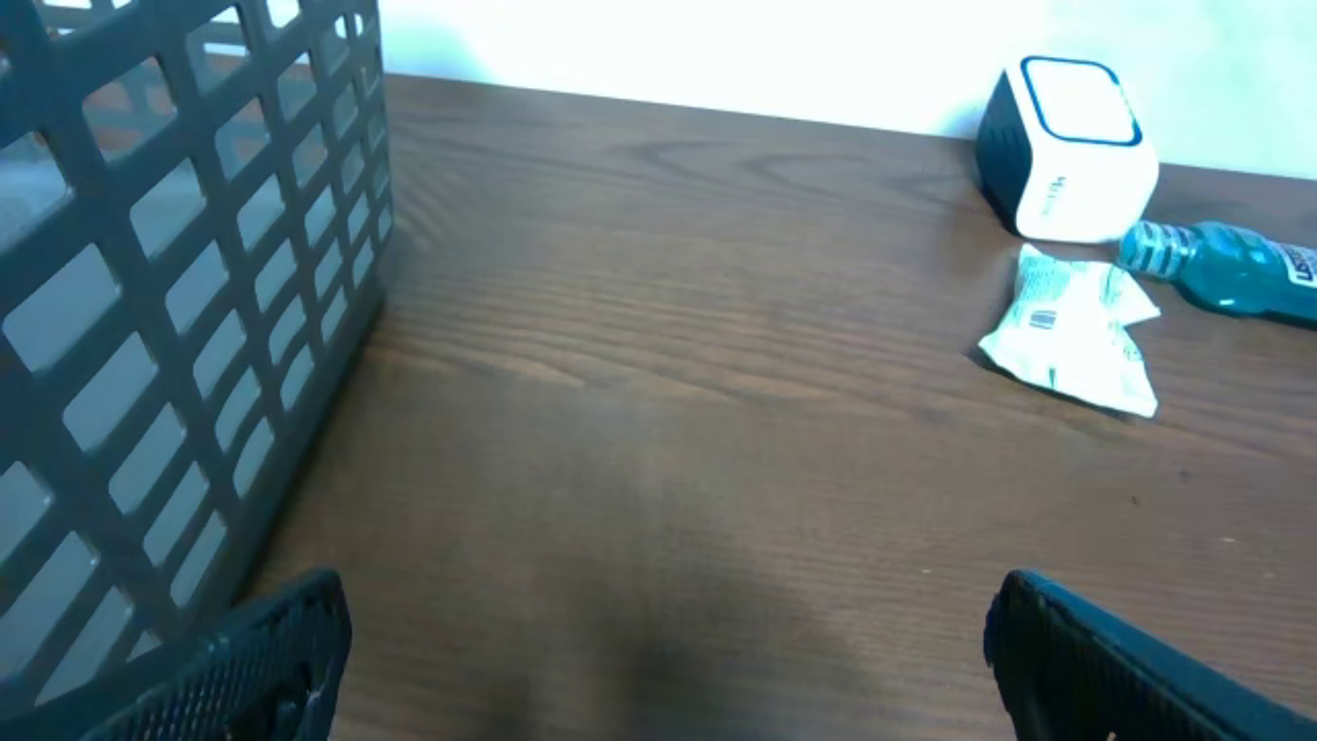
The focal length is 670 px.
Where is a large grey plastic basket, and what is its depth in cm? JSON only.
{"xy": [198, 217], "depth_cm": 16.9}
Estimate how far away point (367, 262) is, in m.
0.310
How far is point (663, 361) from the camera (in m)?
0.330
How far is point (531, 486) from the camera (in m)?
0.268
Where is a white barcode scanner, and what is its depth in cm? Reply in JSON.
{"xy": [1062, 151], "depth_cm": 41.9}
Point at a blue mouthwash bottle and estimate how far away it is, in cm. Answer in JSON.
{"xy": [1241, 274], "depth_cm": 39.6}
